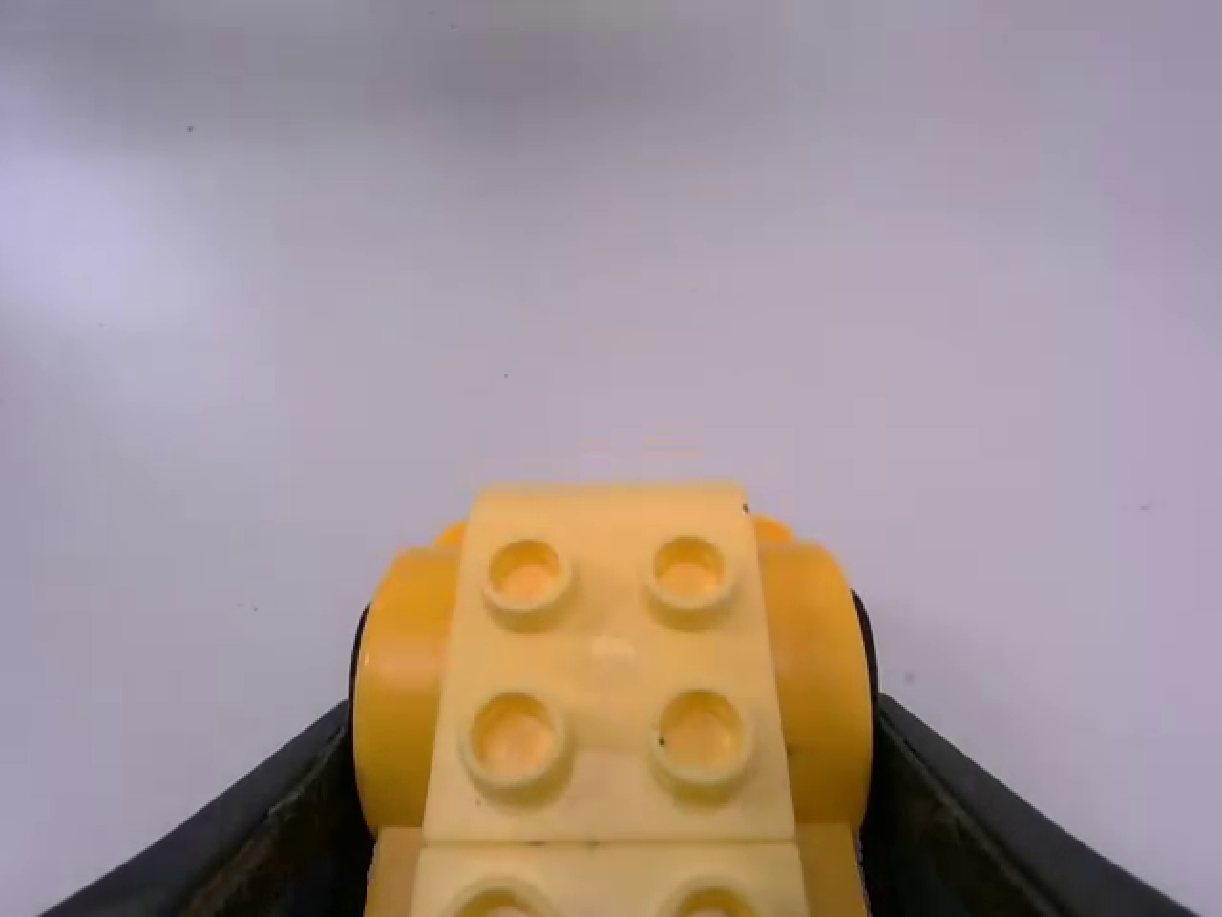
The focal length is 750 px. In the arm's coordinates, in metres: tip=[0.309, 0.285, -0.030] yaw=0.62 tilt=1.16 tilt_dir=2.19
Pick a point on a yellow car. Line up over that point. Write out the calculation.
Yellow car: at (613, 660)
Spot straight below the gripper: (618, 742)
Error right in the image ≈ 0.000 m
Error up in the image ≈ -0.002 m
Image right, in the arm's axes = (cos(yaw), sin(yaw)) = (cos(0.62), sin(0.62)) = (0.814, 0.581)
Image up, in the arm's axes = (-sin(yaw), cos(yaw)) = (-0.581, 0.814)
Move = error right * image right + error up * image up = 0.000 * (0.814, 0.581) + (-0.002) * (-0.581, 0.814) = (0.001, -0.002) m
New position = tip + move = (0.309, 0.285) + (0.001, -0.002) = (0.310, 0.283) m
Length of the move = sqrt(0.001^2 + (-0.002)^2) = 0.002 m
Already lined up (within 0.02 m)? 0.002 < 0.02, so yes
